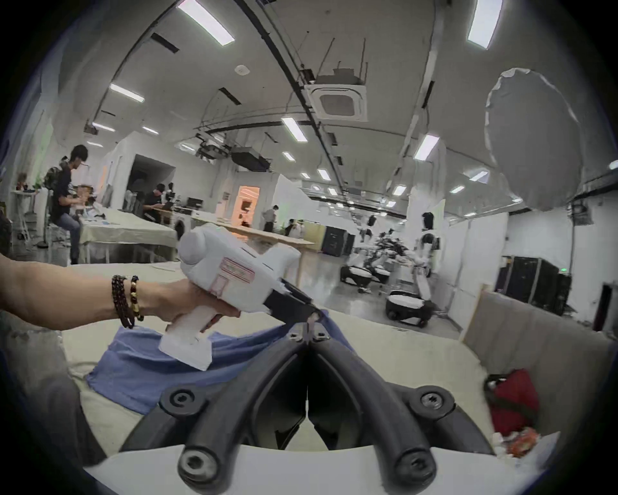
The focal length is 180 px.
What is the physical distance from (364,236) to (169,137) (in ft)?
25.778

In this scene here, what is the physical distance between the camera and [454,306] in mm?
2335

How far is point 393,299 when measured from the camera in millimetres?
2233

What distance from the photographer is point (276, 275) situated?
22.8cm

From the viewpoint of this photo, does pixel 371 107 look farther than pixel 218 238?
Yes

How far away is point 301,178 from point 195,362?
885.0cm

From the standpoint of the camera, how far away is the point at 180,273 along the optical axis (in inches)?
37.12

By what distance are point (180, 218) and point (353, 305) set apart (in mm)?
3024

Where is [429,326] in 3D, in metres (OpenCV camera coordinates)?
(1.713, 1.124, 2.081)

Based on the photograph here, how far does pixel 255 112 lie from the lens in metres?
5.511

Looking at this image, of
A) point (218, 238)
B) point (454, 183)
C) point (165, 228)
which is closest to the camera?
point (218, 238)

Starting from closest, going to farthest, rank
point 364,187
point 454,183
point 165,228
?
point 165,228
point 454,183
point 364,187

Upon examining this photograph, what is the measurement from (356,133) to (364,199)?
3.034 meters

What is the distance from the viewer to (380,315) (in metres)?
2.303

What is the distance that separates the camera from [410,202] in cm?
532.3

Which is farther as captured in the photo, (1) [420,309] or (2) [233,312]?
(1) [420,309]

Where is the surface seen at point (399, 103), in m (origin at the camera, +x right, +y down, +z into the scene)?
(2.541, -4.017, 3.642)

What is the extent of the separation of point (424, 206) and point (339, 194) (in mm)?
4098

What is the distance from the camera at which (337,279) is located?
4.100 m

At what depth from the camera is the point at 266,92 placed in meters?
4.366

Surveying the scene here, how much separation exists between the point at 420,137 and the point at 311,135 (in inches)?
167.92

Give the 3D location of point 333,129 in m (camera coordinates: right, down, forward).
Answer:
(0.949, -4.634, 6.162)

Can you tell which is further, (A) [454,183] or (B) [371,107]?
(A) [454,183]
